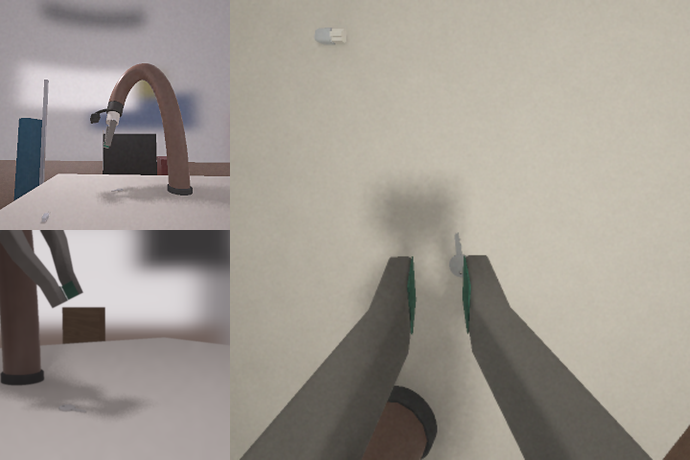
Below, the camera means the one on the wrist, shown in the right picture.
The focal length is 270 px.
[request] depth of the plug seen at [329, 36]
A rough figure will do. Tell me briefly.
[reply] Close to 0.28 metres.
[request] Tell me the distance from the viewpoint to the key seen at [457, 258]. A rough figure will do. Tell me briefly.
[reply] Estimated at 0.29 metres.
[request] Kindly provide the distance between the plug seen at [329, 36] and the key seen at [457, 258]. A rough figure will do. Tell me briefly.
[reply] Roughly 0.28 metres.
